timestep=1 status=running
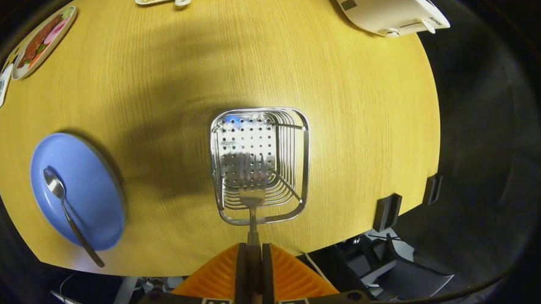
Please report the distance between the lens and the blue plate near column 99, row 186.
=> I'd say 20.3 cm.
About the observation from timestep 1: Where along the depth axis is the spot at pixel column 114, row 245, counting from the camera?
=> Roughly 19.4 cm.
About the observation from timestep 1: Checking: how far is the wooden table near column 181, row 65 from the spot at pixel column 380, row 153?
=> Close to 34.1 cm.
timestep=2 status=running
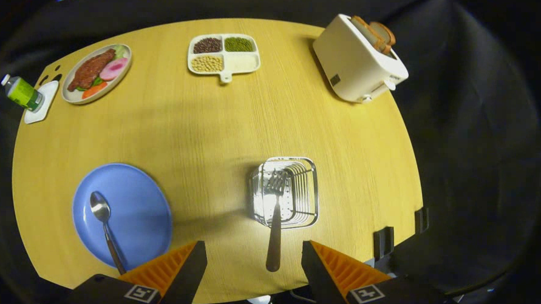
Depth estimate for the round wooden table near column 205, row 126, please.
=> Around 35.3 cm.
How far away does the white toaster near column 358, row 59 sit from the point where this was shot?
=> That's 32.5 cm.
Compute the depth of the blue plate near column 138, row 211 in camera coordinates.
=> Close to 26.4 cm.
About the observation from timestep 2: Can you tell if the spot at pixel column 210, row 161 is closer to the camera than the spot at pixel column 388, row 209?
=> yes
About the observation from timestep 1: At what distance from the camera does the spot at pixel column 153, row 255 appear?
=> 24.4 cm from the camera.
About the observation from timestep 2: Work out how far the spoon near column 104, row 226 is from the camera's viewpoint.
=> Around 23.3 cm.
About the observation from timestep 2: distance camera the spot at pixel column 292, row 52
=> That's 47.7 cm.
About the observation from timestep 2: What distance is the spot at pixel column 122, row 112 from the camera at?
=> Around 31.8 cm.
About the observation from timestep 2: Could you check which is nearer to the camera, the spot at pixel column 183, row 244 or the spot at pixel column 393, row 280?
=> The closer one is the spot at pixel column 393, row 280.
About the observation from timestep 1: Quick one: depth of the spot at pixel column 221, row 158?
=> Maybe 23.1 cm.
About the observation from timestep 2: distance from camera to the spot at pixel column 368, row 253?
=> It's about 34.9 cm away.
